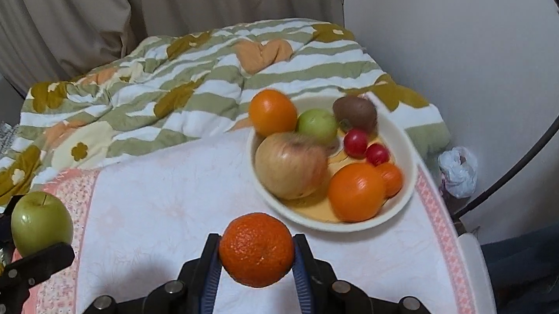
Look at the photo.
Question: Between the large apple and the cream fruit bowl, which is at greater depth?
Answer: cream fruit bowl

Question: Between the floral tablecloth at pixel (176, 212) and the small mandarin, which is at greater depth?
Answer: floral tablecloth

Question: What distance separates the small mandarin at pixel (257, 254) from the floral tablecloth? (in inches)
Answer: 7.9

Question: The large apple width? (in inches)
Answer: 2.8

